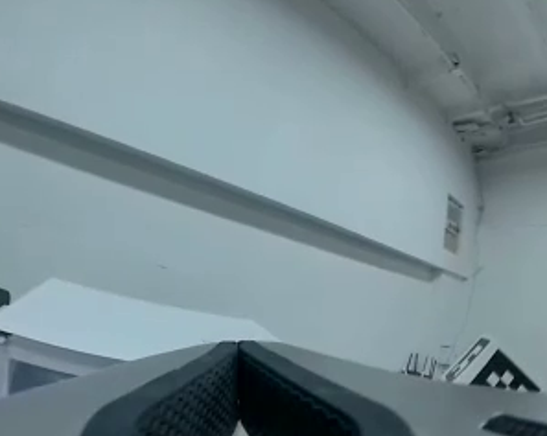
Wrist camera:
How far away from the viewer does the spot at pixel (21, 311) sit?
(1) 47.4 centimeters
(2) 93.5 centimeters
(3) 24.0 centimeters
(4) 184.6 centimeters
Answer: 3
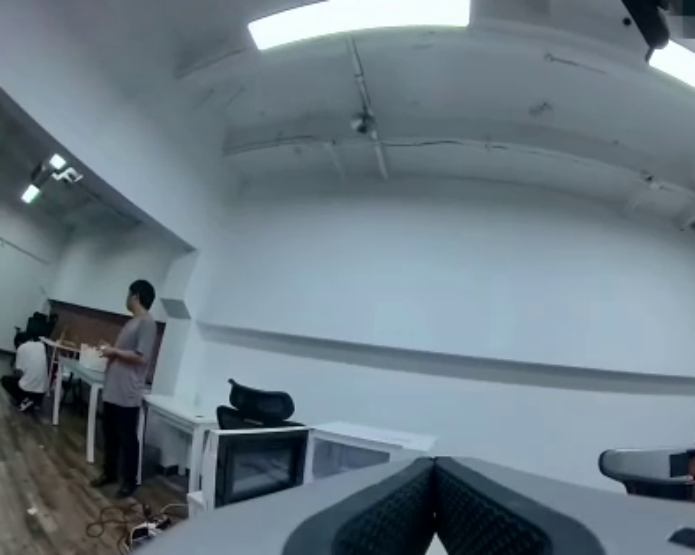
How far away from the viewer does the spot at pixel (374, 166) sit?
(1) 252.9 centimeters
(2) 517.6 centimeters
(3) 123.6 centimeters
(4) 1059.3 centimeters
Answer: 1
